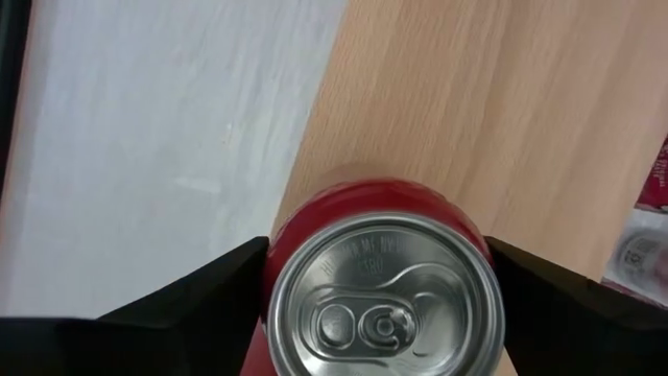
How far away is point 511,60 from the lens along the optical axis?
183mm

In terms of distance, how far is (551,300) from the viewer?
0.070 m

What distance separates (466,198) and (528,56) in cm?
8.4

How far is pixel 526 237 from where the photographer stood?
19.9cm

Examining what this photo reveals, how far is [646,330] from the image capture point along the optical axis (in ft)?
0.169

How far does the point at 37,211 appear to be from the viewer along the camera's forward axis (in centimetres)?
34.5

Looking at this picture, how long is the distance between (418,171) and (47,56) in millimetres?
371

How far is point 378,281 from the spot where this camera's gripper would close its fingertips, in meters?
0.027

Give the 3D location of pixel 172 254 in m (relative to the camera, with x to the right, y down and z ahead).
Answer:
(-0.171, 0.066, 0.350)

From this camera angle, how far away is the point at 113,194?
0.342 metres

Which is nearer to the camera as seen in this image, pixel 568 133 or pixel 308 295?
pixel 308 295

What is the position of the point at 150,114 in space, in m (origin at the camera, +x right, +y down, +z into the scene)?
(-0.183, -0.075, 0.330)

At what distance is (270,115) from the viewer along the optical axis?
12.94 inches

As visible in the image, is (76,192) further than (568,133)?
Yes

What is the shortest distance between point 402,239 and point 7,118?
0.429m

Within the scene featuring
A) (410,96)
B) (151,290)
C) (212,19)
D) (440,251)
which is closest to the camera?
(440,251)

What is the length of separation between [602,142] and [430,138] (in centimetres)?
9.9

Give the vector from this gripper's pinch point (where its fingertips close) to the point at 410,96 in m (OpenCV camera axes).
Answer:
(0.030, -0.071, 0.076)

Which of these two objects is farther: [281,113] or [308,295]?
[281,113]

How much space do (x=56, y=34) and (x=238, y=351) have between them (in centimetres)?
38.9

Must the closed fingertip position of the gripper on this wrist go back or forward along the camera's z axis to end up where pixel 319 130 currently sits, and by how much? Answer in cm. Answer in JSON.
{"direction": "forward", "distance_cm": 7.8}

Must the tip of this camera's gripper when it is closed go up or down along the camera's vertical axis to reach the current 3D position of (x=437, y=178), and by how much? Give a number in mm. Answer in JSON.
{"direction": "up", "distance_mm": 26}

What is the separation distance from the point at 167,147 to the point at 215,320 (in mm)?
307

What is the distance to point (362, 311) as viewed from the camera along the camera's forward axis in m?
0.082

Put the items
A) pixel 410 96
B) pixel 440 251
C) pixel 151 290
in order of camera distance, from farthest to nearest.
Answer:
pixel 151 290, pixel 410 96, pixel 440 251

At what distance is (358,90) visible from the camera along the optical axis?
18.4 centimetres

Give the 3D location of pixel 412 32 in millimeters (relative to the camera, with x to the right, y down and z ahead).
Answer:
(41, -85, 180)
